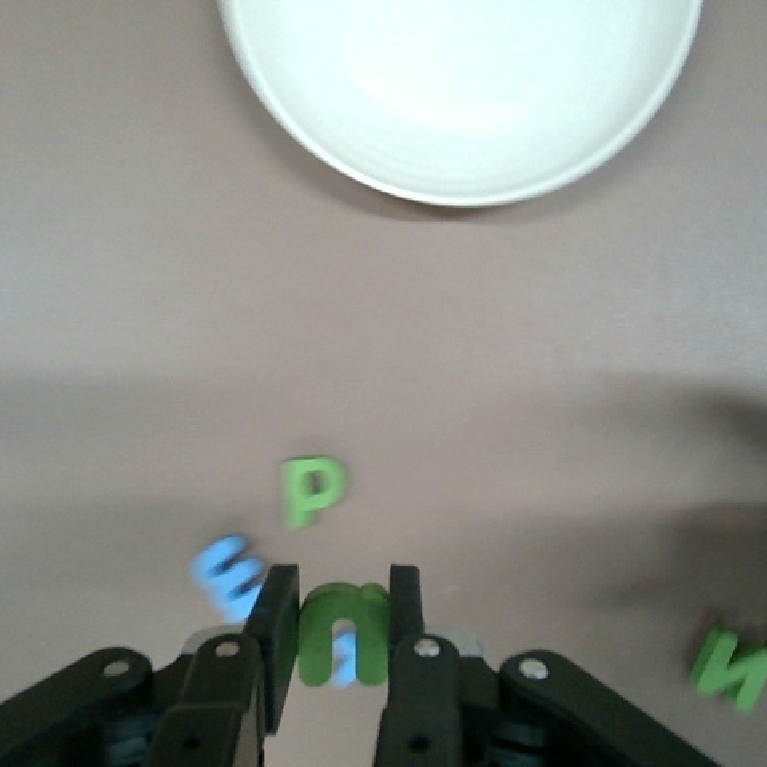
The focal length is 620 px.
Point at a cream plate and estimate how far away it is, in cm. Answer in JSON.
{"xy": [445, 103], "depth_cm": 27.2}
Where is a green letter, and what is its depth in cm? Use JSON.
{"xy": [718, 671], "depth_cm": 28.6}
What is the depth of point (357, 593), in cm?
15.6
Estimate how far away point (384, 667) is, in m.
0.16
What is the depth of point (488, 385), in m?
0.29
